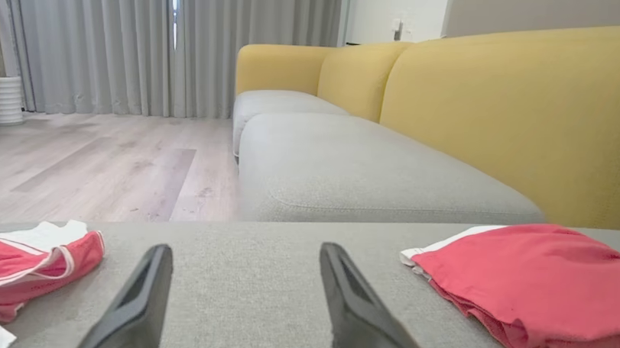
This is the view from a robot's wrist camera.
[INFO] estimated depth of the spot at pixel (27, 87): 322 cm.
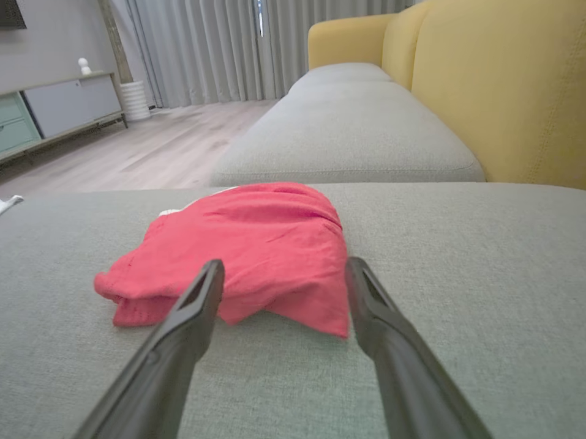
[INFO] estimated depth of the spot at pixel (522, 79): 51 cm.
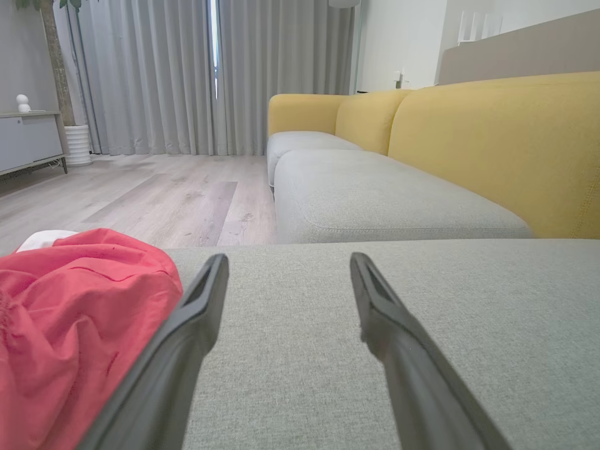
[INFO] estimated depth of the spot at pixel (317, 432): 18 cm.
